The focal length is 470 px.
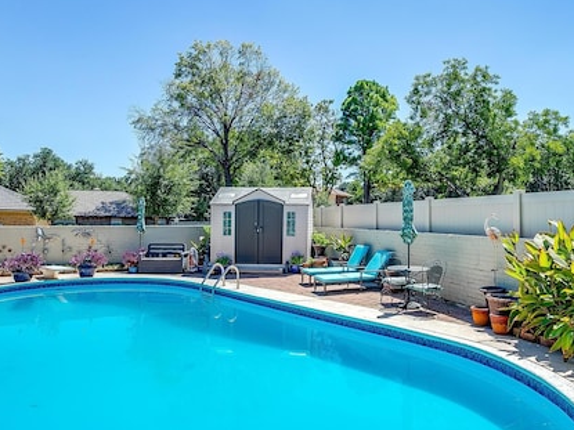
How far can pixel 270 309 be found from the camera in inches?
412

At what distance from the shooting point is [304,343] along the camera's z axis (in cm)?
831

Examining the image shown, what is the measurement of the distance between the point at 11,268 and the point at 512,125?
61.9 feet

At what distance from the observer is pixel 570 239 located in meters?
6.00

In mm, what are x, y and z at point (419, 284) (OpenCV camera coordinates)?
(2580, 1338, 9152)

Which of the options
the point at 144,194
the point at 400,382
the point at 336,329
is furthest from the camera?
the point at 144,194

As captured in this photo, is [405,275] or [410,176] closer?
[405,275]

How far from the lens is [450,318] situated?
829 cm

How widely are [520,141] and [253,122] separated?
14.0 metres

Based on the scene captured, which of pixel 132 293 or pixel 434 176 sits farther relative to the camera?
pixel 434 176

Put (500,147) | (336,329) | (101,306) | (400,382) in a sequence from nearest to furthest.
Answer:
(400,382) → (336,329) → (101,306) → (500,147)

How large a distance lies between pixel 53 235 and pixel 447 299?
41.2ft

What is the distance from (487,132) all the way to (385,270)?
12.3 metres

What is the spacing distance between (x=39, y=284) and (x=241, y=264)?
5801mm

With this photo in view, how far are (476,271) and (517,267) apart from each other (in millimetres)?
2321

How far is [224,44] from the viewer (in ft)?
85.0

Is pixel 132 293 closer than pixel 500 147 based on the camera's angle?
Yes

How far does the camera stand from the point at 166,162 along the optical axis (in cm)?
2433

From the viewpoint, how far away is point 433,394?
5831mm

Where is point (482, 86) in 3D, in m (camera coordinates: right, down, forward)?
(8.20, -5.41, 19.52)

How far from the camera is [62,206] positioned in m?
27.3

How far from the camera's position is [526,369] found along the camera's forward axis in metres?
5.42

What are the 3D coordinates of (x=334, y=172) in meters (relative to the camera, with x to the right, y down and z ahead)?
(3.35, -3.06, 33.46)
